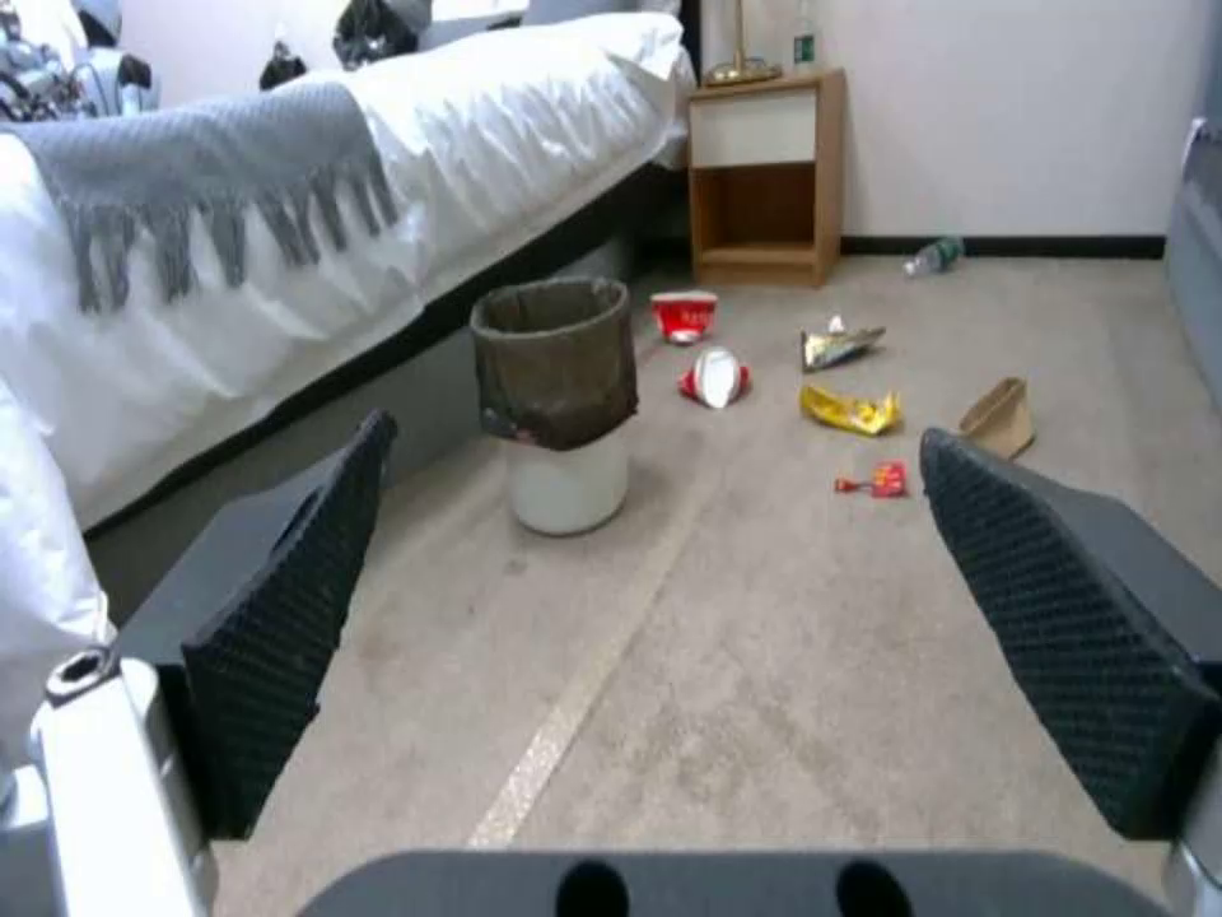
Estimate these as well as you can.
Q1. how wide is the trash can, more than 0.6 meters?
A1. No.

